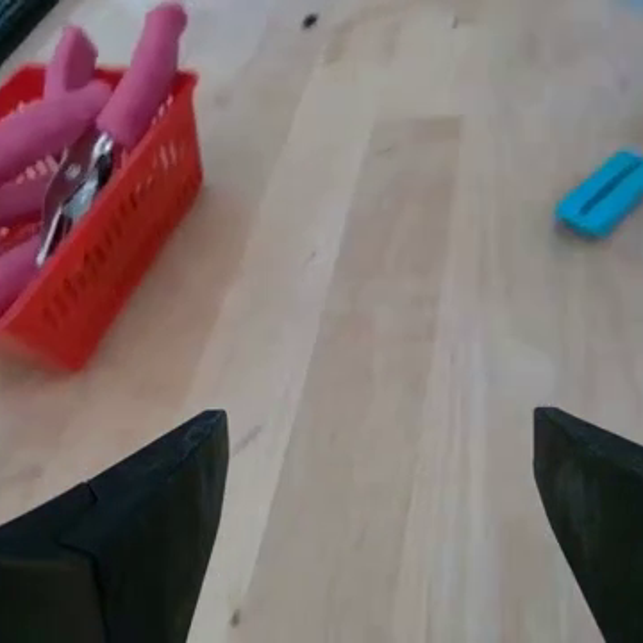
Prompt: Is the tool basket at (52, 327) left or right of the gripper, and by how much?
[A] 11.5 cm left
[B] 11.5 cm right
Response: A

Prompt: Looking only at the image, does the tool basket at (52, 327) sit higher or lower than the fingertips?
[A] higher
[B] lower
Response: A

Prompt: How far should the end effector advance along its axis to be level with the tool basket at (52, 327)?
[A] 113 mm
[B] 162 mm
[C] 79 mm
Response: A

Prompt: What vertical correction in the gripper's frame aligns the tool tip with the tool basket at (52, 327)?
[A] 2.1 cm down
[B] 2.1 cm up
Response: A

